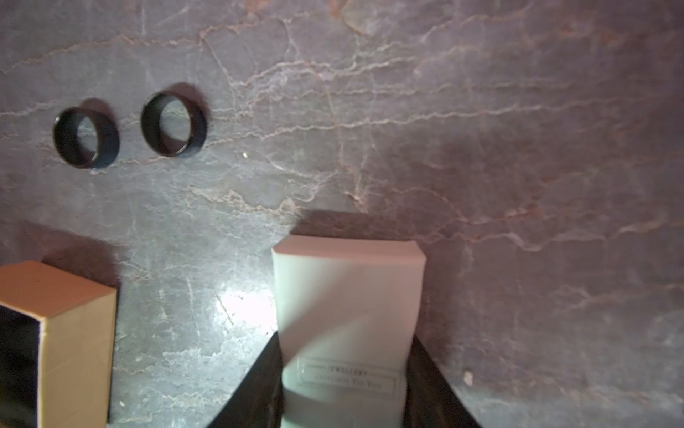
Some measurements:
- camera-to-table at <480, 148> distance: 8.5 cm
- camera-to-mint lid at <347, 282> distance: 7.7 cm
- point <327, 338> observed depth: 8.0 cm
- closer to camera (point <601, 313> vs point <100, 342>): Point <601, 313>
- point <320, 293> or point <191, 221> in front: Point <320, 293>
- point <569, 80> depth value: 7.9 cm
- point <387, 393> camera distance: 8.0 cm
